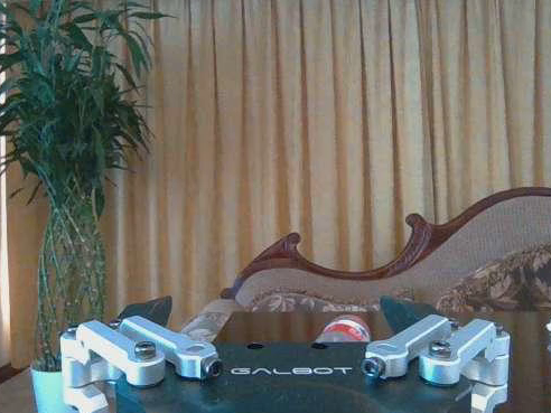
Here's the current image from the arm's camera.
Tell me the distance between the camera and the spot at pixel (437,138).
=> 2.54 meters
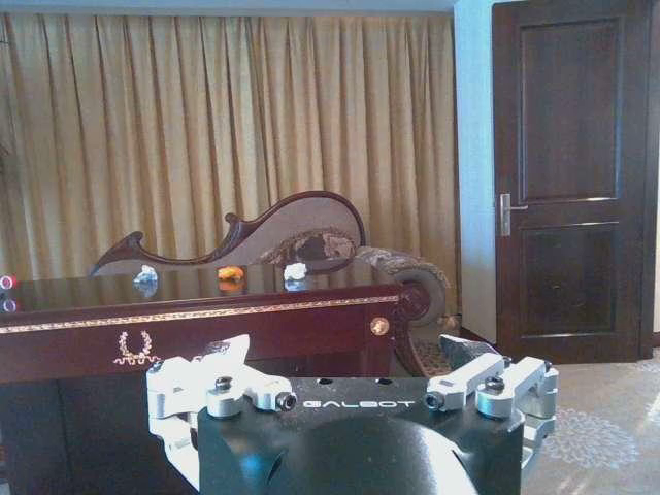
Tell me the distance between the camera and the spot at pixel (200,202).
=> 2.90 meters
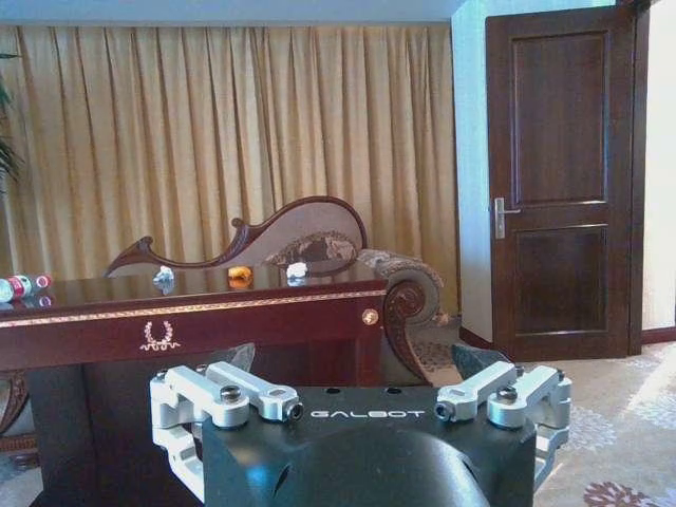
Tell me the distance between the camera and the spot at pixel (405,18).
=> 2.87 meters
